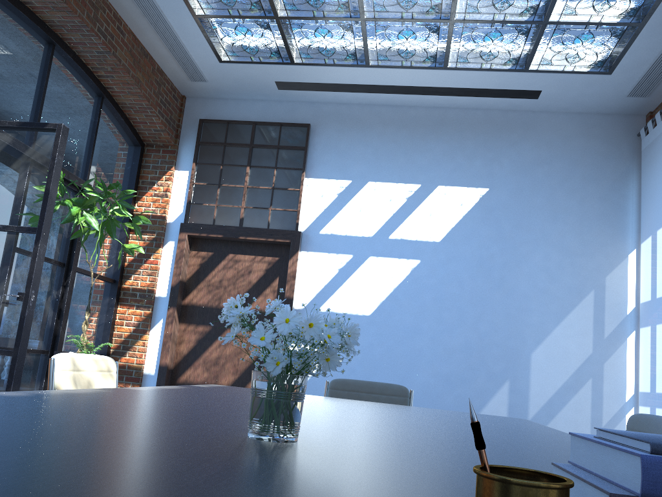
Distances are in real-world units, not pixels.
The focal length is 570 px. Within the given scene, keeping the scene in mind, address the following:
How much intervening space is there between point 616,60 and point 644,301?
231 cm

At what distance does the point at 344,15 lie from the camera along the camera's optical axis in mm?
5006

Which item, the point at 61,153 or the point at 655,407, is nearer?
the point at 61,153

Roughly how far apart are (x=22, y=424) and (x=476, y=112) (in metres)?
6.15

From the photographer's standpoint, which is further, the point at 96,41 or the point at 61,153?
the point at 96,41

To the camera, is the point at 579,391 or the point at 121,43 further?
the point at 579,391

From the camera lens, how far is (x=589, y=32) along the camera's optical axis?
16.1 ft

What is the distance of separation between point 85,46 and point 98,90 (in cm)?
64

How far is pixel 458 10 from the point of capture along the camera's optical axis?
4785mm

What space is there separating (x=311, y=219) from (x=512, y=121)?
8.11ft

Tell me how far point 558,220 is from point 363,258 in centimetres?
210

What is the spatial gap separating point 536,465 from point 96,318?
577 cm

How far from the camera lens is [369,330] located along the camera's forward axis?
6.12 metres

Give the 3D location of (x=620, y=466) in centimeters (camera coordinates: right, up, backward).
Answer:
(34, -23, -67)

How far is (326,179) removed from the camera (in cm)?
649

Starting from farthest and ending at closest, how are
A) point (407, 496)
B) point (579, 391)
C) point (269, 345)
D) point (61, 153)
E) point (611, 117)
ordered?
point (611, 117)
point (579, 391)
point (61, 153)
point (269, 345)
point (407, 496)

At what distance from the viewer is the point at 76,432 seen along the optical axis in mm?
1020

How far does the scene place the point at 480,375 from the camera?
5899 millimetres

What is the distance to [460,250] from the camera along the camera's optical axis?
6.15m

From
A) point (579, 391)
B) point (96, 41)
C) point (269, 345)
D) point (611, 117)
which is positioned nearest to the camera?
point (269, 345)

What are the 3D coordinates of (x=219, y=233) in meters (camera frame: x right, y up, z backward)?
(-1.25, 0.42, -6.43)

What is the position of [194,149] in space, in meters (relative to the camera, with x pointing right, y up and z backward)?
(-1.59, 1.42, -6.67)

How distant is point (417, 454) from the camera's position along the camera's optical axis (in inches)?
47.4
